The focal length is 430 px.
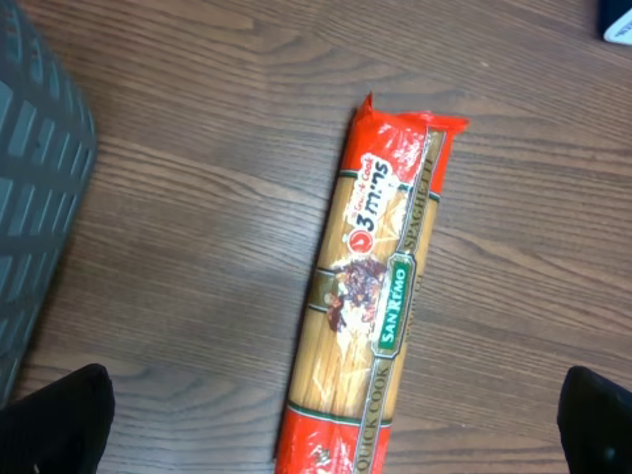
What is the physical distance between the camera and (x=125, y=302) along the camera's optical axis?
32.8cm

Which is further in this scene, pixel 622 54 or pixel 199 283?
pixel 622 54

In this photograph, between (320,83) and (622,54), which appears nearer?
(320,83)

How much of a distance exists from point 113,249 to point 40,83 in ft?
0.506

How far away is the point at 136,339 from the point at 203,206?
0.372 ft

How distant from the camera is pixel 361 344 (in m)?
0.318

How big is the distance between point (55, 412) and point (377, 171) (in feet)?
0.877

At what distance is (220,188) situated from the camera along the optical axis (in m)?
0.338

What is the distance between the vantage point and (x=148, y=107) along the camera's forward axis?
331mm

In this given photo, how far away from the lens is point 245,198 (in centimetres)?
34.0

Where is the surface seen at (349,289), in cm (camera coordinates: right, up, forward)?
(2.5, -3.9, 31.8)

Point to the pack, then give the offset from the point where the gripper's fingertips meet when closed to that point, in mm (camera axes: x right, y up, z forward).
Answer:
(368, 290), offset (36, -6, 223)

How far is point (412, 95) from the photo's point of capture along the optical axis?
360 millimetres

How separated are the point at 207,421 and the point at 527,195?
330 millimetres

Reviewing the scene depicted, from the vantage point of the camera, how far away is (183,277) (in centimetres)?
33.4

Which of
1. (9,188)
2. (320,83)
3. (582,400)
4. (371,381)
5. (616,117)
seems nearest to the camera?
(582,400)

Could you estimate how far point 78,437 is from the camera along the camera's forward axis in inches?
3.39

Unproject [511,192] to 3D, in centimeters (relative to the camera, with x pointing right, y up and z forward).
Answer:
(17.3, 3.9, 37.2)
